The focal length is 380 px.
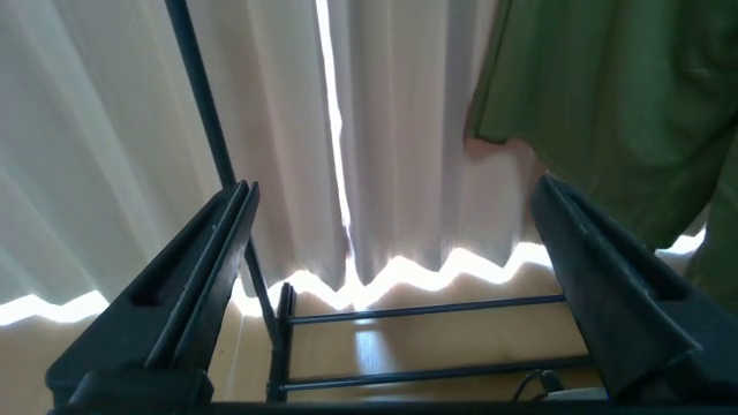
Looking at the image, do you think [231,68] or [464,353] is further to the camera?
[464,353]

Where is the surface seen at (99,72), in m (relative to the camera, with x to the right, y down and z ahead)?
(-0.422, -0.221, 0.590)

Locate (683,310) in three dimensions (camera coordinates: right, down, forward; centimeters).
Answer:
(8.2, 2.6, 9.4)

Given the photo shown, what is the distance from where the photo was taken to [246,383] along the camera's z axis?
2.706 ft

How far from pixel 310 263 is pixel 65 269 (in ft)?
1.94

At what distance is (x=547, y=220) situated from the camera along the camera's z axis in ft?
0.50

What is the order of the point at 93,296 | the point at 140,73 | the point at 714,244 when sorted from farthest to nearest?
1. the point at 93,296
2. the point at 140,73
3. the point at 714,244

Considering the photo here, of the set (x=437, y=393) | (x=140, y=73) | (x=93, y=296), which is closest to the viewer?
(x=140, y=73)

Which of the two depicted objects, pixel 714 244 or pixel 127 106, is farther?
pixel 127 106

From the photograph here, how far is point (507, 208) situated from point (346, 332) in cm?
48.1

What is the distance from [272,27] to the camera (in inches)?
23.91

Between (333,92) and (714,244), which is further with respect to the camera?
(333,92)

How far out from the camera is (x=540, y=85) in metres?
0.59

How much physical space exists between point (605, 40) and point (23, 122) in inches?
37.35

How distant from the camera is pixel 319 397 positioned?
0.79m

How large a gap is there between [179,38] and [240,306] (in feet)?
2.36

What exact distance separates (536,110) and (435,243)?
39.9 cm

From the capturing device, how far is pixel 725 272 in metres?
0.44

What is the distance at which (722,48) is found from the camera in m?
0.38

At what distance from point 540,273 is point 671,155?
57.8 cm

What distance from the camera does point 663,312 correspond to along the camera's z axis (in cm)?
9.4

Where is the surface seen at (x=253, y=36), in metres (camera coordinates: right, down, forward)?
(-0.188, -0.296, 0.630)

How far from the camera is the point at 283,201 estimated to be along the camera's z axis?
85.8 centimetres
